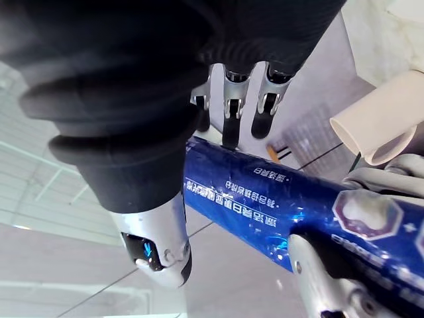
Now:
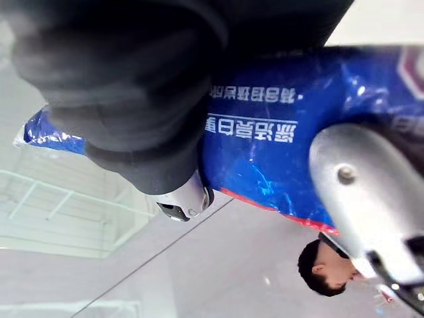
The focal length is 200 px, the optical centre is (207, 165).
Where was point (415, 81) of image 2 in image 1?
moved
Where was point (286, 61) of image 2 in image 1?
moved
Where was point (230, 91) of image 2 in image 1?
moved
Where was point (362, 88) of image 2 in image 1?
moved
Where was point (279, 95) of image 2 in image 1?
moved
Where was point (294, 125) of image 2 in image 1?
moved
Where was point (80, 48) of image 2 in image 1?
on the gripper
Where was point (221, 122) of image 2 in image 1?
moved
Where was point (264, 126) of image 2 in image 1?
moved
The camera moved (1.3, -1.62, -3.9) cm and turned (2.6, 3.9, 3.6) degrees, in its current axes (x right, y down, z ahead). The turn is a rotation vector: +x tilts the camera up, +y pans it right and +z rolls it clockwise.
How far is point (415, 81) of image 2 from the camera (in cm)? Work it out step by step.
In image 1: it moved, so can't triangulate
Estimated depth ~ 5.0 cm
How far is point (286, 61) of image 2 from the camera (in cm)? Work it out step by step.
In image 1: it moved, so can't triangulate
Estimated depth ~ 6.3 cm
